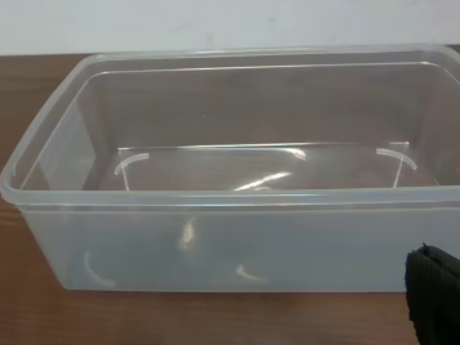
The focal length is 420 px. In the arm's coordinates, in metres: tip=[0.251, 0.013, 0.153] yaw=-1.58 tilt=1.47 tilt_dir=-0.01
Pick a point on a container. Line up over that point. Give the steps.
Container: pixel (248, 170)
Where the gripper would land: below the picture
Gap right in the picture ≈ 0.032 m
Gap up in the picture ≈ 0.240 m
Picture right, in the arm's axes = (cos(yaw), sin(yaw)) = (cos(-1.58), sin(-1.58)) = (-0.009, -1.000)
Picture up, in the arm's axes = (-sin(yaw), cos(yaw)) = (1.000, -0.009)
Move = gap right · picture right + gap up · picture up = 0.032 · (-0.009, -1.000) + 0.240 · (1.000, -0.009) = (0.240, -0.034) m
New position = tip + move = (0.251, 0.013) + (0.240, -0.034) = (0.491, -0.021) m
Length of the move = √(0.240² + (-0.034)²) = 0.242 m
Lined up to begin with (within 0.02 m)? 0.242 ≥ 0.02, so no
